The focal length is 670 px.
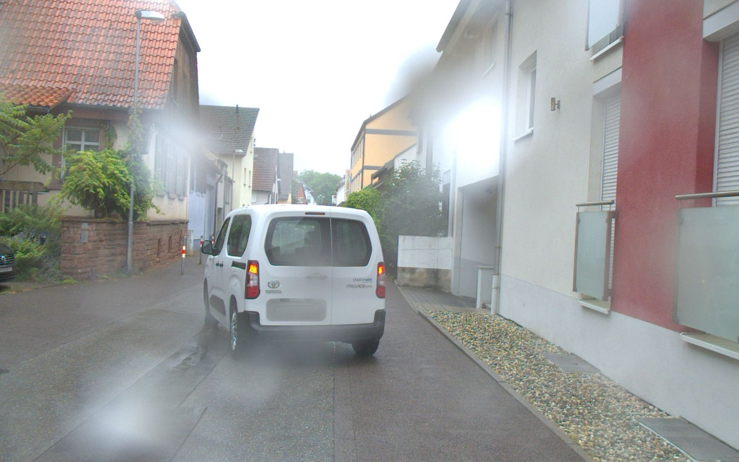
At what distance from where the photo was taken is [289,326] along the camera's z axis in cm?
736

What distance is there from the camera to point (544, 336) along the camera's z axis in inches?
389

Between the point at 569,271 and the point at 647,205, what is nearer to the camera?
the point at 647,205

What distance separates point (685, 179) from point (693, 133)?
39cm

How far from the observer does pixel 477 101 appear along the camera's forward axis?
16.3m

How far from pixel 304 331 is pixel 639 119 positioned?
415cm

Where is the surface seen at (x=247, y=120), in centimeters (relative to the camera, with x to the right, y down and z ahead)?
(-1036, -897, 5693)

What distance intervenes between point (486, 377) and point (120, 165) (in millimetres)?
11966

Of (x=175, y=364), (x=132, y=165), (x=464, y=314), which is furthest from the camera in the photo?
(x=132, y=165)

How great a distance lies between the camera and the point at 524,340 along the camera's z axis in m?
9.67

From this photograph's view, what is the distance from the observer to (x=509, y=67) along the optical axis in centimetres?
1261

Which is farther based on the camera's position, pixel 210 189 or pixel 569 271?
pixel 210 189

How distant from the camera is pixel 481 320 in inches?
459

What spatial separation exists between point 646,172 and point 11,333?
782 cm

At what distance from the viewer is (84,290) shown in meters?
13.7

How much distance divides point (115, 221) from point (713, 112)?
548 inches

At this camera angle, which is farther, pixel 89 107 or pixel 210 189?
pixel 210 189

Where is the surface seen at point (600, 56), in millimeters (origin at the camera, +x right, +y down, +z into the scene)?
(2803, -2016, 8119)

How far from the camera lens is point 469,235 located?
18.4 meters

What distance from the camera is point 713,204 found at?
18.6 feet

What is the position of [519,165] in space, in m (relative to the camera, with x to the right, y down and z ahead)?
(2.65, -1.11, 11.87)

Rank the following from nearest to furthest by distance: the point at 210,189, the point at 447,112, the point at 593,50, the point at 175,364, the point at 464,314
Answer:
the point at 175,364 → the point at 593,50 → the point at 464,314 → the point at 447,112 → the point at 210,189

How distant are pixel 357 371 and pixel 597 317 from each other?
291cm
